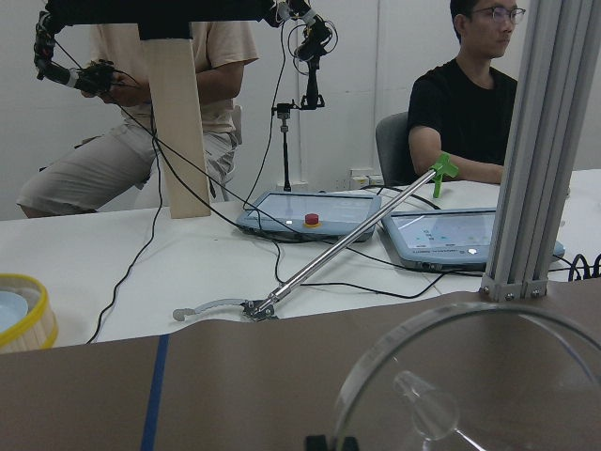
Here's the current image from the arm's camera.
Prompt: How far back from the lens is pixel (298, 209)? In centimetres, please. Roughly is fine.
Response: About 96 centimeters.

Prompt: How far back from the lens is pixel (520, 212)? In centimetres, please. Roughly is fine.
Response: About 44 centimeters.

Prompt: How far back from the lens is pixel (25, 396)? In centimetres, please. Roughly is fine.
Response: About 38 centimeters.

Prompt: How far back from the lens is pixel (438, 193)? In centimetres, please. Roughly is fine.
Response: About 108 centimeters.

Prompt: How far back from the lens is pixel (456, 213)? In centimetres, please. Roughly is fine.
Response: About 91 centimeters.

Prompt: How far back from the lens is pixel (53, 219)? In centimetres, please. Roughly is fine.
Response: About 103 centimeters.

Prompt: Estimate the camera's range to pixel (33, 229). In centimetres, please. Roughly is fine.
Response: About 98 centimeters.

